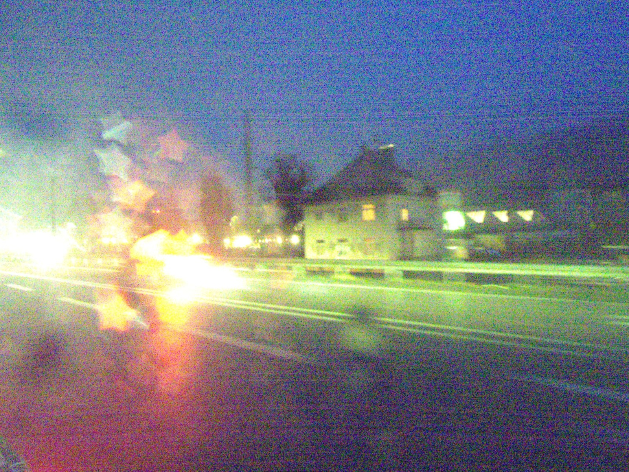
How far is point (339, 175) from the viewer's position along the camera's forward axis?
4891 centimetres

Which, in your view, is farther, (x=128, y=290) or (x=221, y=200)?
(x=221, y=200)

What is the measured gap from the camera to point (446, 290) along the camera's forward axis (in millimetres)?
12289

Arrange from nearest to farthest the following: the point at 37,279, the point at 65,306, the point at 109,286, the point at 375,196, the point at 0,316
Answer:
1. the point at 0,316
2. the point at 65,306
3. the point at 109,286
4. the point at 37,279
5. the point at 375,196

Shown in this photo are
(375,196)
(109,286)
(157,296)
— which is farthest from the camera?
(375,196)

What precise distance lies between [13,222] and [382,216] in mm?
73483

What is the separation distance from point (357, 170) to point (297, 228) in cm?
2398

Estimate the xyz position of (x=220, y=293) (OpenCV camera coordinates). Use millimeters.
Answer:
(-2814, 1664, 11624)

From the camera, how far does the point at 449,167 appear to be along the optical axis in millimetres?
12406

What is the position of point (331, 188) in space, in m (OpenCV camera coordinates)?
(2.02, -5.57, 47.48)

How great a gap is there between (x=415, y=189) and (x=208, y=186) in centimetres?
3767

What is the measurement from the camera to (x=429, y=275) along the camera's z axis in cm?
1288

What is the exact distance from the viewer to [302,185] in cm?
7076

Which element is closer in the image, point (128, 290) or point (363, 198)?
point (128, 290)

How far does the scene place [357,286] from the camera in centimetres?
1368

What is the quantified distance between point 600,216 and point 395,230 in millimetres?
20479

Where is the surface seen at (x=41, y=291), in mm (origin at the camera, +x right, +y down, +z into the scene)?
(-9093, 1793, 12691)

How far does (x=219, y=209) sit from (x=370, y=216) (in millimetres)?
35096

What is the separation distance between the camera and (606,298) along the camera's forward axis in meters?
10.2

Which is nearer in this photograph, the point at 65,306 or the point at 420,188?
the point at 65,306

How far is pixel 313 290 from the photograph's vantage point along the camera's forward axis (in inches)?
461

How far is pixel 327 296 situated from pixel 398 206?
110 feet

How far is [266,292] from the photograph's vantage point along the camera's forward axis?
11.7 meters
